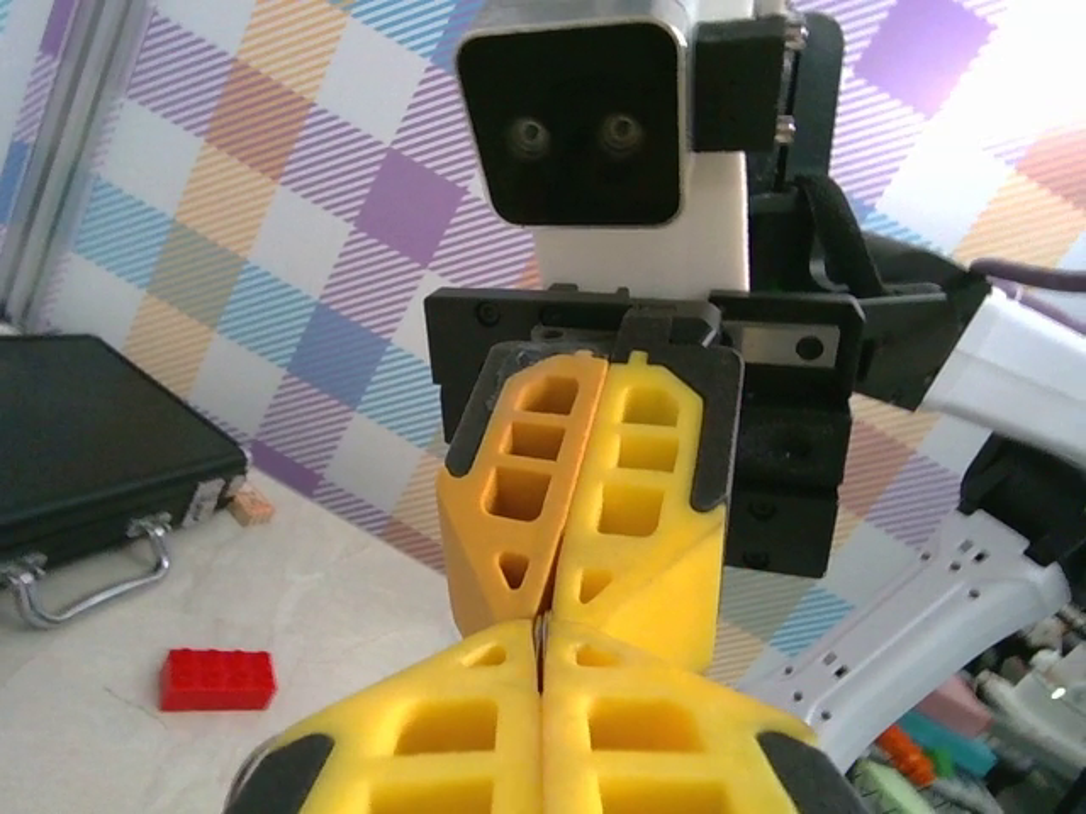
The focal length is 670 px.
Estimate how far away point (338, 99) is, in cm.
65.6
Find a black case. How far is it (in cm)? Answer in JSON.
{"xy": [104, 450], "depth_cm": 46.7}
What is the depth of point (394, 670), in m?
0.519
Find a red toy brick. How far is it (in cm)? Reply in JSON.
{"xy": [197, 679], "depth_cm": 40.0}
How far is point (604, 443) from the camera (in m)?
0.117
